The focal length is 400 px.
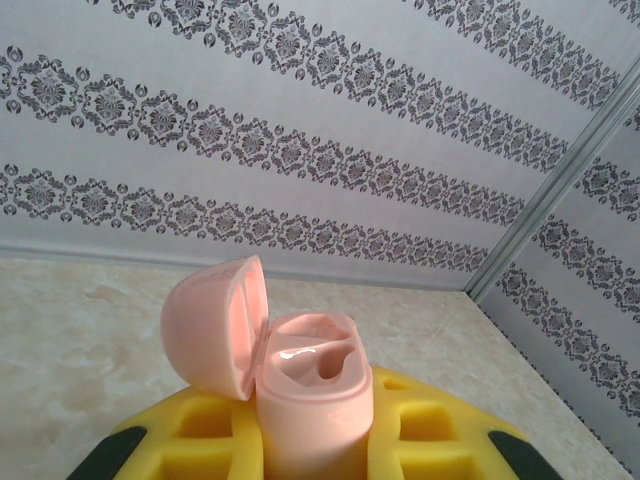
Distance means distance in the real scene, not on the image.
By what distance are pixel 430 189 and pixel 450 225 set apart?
0.119 meters

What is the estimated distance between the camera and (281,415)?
6.0 centimetres

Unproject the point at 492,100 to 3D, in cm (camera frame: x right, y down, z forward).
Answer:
(29.5, -23.5, 64.4)

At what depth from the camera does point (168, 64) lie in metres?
0.451

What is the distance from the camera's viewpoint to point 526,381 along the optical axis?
2.306ft

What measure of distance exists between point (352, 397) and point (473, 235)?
0.854 metres

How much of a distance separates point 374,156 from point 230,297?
1.949 ft

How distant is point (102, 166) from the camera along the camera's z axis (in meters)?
0.491

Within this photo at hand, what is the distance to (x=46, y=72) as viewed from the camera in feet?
1.358

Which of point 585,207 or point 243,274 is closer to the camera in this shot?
point 243,274

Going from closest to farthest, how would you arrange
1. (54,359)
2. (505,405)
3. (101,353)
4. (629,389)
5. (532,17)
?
(54,359), (101,353), (532,17), (505,405), (629,389)

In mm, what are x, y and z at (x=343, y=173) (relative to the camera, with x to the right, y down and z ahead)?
(48, -111, 628)

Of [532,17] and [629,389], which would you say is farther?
[629,389]

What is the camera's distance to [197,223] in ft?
1.929

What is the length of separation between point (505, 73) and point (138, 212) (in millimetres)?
599

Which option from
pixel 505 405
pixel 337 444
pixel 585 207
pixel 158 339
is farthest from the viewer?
pixel 585 207

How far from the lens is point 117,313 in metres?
0.474

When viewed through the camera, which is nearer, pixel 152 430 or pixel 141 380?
pixel 152 430

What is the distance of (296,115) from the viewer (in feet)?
1.779

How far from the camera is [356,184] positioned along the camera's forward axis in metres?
0.651

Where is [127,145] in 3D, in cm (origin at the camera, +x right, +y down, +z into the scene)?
(-23.1, -12.2, 48.7)

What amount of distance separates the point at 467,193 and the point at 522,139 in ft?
0.445

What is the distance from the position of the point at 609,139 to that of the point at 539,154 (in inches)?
5.09
